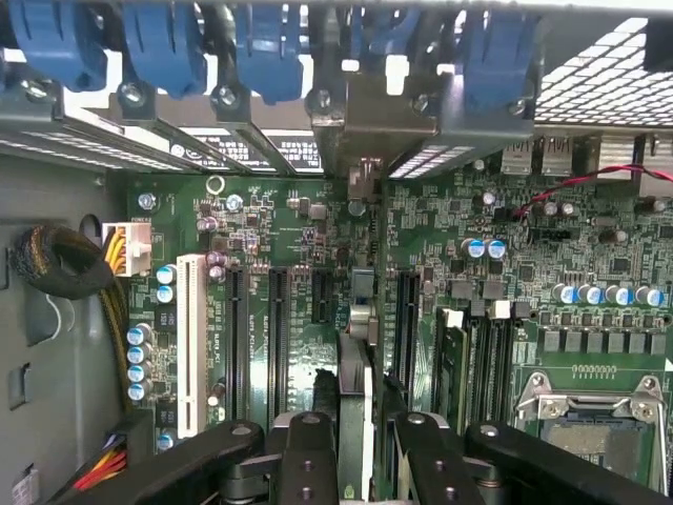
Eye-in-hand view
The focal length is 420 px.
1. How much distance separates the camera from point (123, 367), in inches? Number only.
7.9
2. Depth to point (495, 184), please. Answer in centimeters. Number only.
19.5
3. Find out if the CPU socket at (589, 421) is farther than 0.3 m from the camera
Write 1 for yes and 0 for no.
0
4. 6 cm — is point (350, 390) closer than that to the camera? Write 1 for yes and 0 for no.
0
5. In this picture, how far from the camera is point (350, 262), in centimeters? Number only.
19.9
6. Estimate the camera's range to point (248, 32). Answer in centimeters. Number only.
7.2
